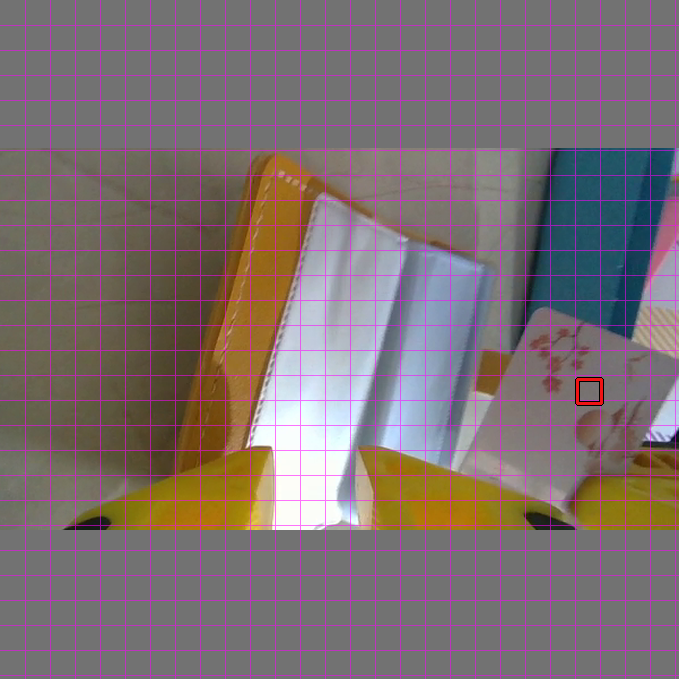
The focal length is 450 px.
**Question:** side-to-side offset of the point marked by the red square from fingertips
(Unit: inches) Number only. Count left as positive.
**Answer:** -3

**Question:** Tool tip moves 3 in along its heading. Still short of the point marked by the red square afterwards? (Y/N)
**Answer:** N

